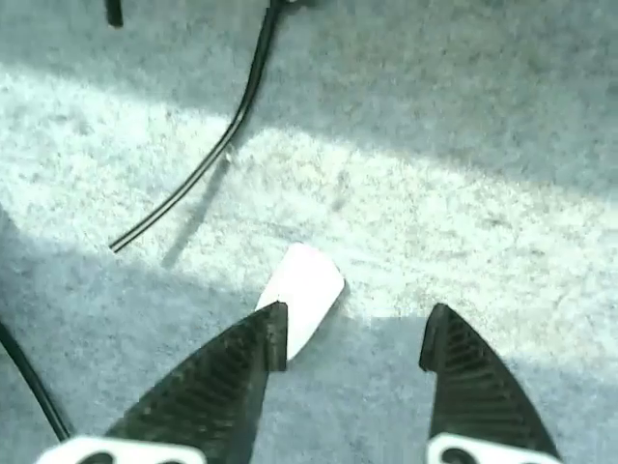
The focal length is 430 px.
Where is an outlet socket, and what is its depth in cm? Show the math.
Pixel: (301, 288)
Edges: (268, 281), (323, 318)
Apparent size = √((323 - 268)² + (318 - 281)²) = 66 px
True size ≈ 3.3 cm
Distance = focal length × true size / apparent size = 430 × 3.3 / 66 = 21.5 cm
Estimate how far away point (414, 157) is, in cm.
19.7
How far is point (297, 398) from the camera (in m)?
0.23
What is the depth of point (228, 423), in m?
0.08
